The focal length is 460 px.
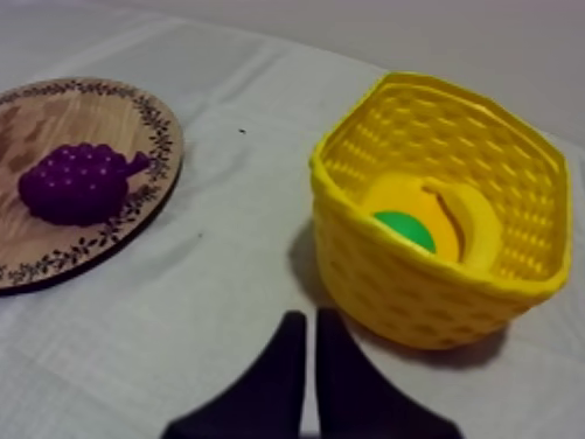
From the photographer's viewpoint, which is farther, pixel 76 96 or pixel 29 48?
pixel 29 48

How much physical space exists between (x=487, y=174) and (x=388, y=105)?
0.374 ft

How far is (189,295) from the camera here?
0.306 m

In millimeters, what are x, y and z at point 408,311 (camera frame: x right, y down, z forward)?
(68, 55, 260)

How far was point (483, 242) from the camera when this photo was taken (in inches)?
13.58

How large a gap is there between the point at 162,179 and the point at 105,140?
0.097 m

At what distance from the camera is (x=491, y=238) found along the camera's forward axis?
0.348 metres

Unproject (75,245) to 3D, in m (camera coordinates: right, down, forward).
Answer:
(-0.162, 0.019, 0.310)

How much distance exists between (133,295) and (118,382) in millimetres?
66

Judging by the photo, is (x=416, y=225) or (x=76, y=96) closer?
(x=416, y=225)

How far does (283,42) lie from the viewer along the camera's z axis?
60.8cm

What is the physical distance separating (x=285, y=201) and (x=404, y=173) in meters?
0.119

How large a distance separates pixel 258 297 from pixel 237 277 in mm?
22

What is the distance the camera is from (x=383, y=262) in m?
0.242

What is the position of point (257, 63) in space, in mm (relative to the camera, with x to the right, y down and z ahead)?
(-47, -198, 555)

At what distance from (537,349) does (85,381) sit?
0.327 m

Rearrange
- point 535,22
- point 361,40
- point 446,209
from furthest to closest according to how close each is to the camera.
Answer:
1. point 361,40
2. point 535,22
3. point 446,209

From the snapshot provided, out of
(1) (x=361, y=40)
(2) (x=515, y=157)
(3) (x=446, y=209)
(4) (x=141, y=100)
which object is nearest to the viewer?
(2) (x=515, y=157)

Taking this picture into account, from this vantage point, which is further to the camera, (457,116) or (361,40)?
(361,40)

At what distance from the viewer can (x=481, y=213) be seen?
372 millimetres

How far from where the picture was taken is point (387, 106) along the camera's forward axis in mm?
369

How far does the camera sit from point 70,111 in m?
0.435

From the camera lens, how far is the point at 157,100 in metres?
0.450
